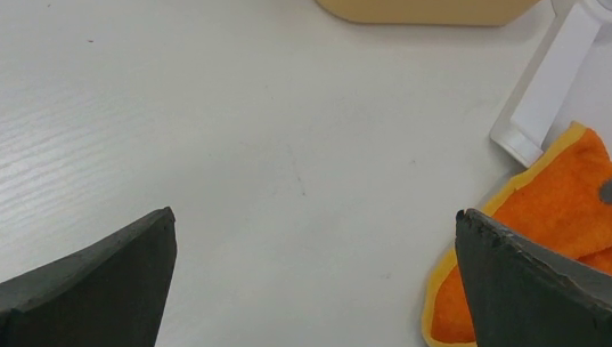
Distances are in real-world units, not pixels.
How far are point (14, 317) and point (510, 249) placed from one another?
94 mm

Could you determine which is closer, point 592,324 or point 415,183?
point 592,324

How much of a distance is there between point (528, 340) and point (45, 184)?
0.228 metres

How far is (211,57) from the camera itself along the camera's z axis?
291 mm

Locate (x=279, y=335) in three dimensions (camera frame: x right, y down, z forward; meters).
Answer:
(-0.013, 0.084, 0.260)

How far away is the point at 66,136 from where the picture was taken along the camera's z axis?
25.4 centimetres

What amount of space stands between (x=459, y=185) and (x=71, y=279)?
27.0 cm

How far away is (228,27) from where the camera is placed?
0.300 metres

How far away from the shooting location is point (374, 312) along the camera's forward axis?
0.279m

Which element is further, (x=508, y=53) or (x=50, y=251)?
(x=508, y=53)

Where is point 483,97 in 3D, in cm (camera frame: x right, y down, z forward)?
(12.8, -5.4, 34.8)

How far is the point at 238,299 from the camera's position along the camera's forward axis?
10.16 inches

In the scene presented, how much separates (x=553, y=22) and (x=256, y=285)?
1.036 feet

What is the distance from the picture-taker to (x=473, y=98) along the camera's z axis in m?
0.345

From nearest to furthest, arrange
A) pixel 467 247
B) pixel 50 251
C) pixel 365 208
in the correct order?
pixel 467 247
pixel 50 251
pixel 365 208

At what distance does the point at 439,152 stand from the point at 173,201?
0.171 meters

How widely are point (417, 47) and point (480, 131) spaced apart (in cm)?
7.3

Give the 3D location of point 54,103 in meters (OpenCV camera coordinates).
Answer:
(-0.130, -0.036, 0.256)

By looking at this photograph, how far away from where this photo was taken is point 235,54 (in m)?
0.296

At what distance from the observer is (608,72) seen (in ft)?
1.313

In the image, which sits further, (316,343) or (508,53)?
(508,53)

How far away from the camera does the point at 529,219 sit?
31.9 cm

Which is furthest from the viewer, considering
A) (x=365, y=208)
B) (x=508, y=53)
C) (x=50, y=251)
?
(x=508, y=53)
